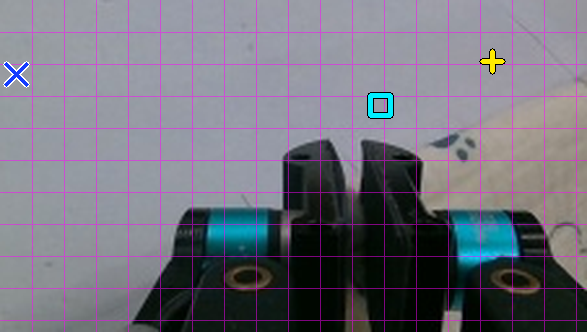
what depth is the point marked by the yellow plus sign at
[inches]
Around 10.5in

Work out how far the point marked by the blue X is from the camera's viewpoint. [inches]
Around 7.1in

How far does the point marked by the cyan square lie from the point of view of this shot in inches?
Around 8.7in

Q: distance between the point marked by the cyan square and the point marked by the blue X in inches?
Around 5.1in

